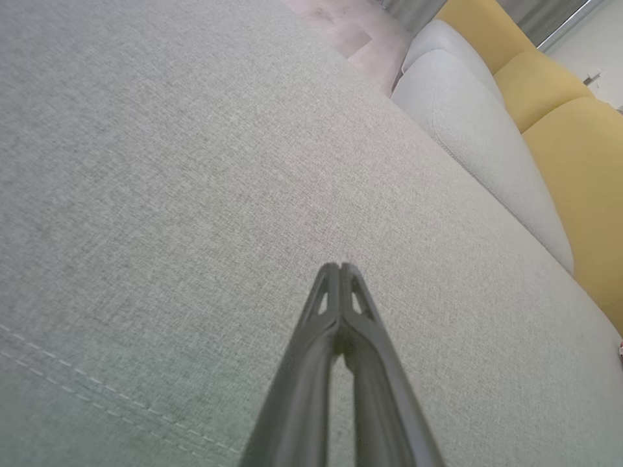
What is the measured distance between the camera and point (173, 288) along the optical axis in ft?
0.49

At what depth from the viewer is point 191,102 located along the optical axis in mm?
203

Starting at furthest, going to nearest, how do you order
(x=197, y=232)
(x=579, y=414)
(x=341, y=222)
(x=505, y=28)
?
1. (x=505, y=28)
2. (x=579, y=414)
3. (x=341, y=222)
4. (x=197, y=232)

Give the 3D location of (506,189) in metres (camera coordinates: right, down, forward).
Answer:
(0.428, -0.099, 0.666)

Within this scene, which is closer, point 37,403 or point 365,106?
point 37,403

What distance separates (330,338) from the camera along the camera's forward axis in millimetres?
73

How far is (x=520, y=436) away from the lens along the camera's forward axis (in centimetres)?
21.3

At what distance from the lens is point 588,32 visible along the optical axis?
2224 mm

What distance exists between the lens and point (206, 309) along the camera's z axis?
153 mm

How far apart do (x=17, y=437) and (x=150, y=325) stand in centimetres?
5.8

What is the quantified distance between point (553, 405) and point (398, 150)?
278 millimetres

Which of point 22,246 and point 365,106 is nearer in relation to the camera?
point 22,246

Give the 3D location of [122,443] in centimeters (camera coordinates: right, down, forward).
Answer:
(-7.8, 8.7, 13.0)

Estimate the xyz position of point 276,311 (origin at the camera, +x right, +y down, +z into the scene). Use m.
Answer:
(-0.018, 0.041, 0.168)

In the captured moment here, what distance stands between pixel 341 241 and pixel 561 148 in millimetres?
1376

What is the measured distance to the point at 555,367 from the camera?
0.910 feet

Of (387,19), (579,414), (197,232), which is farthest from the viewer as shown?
(387,19)

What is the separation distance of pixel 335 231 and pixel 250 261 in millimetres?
65

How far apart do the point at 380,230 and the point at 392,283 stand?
42 mm

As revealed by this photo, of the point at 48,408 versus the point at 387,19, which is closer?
the point at 48,408

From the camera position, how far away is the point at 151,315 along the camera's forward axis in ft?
0.47

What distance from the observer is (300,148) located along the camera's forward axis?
0.23m

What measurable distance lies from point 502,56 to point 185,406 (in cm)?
297.9
